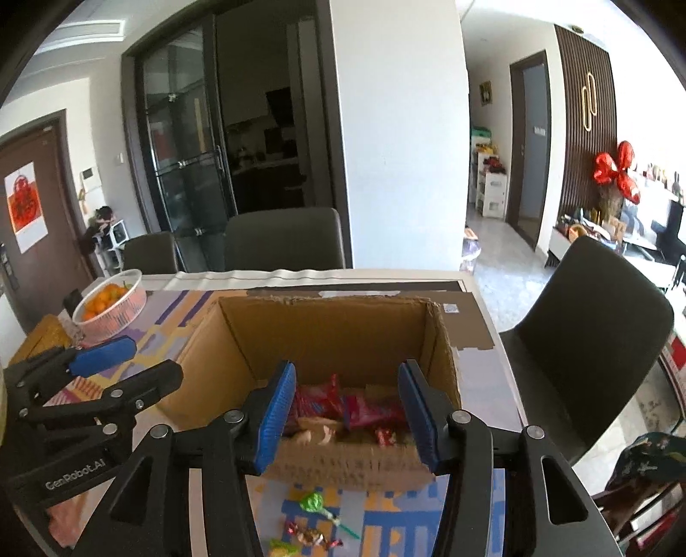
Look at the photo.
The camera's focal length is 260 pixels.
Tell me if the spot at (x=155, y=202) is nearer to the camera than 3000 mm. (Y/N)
Y

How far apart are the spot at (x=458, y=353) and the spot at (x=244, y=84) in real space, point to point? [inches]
153.1 in

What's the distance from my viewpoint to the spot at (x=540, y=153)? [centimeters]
220.2 cm

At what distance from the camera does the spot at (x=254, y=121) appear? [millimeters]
2831 mm

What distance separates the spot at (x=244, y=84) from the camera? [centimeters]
247.6 cm

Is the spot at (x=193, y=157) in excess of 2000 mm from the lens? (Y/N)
N

